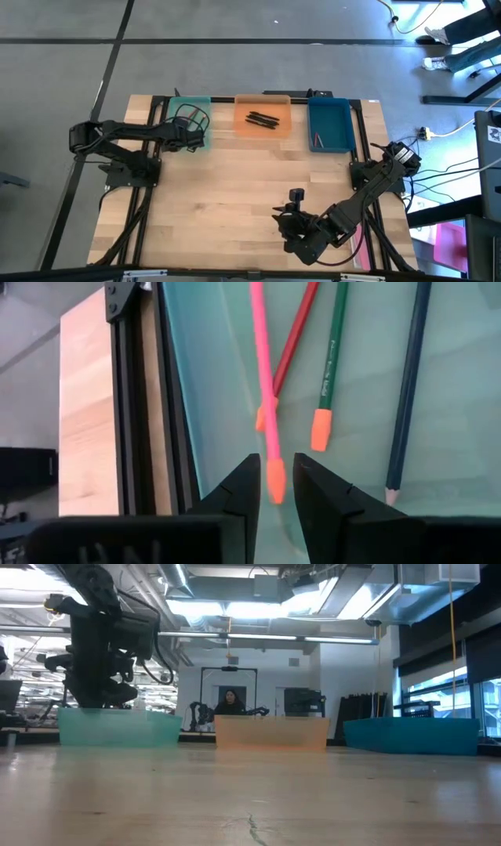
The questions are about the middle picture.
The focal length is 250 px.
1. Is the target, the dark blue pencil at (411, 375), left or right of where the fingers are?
right
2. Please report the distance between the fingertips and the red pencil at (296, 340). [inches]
approx. 3.8 in
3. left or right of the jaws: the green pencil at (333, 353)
right
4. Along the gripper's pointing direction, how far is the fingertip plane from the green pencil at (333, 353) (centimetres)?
approx. 6.7 cm
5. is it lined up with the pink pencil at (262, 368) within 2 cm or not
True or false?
false
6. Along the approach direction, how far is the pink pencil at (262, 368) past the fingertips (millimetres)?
approx. 82 mm
